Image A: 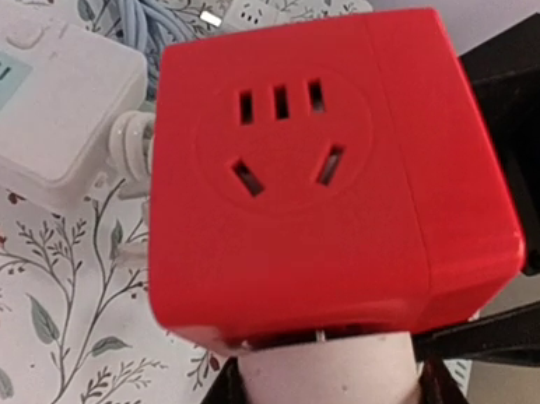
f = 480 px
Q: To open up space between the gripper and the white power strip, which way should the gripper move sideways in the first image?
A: Right.
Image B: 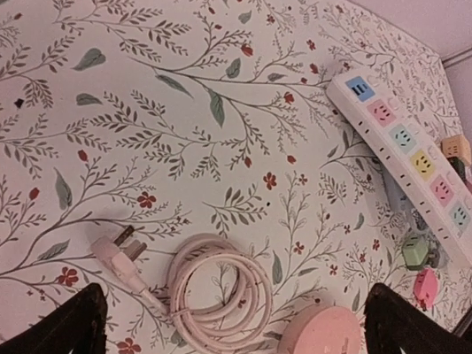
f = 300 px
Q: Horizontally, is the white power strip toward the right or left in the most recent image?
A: Right.
